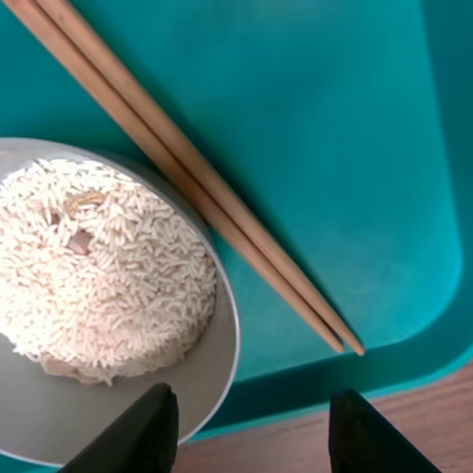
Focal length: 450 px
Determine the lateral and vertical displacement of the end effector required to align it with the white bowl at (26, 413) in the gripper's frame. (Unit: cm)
8.7 centimetres to the left, 6.0 centimetres down.

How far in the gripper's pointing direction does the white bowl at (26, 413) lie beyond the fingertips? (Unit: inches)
2.2 inches.

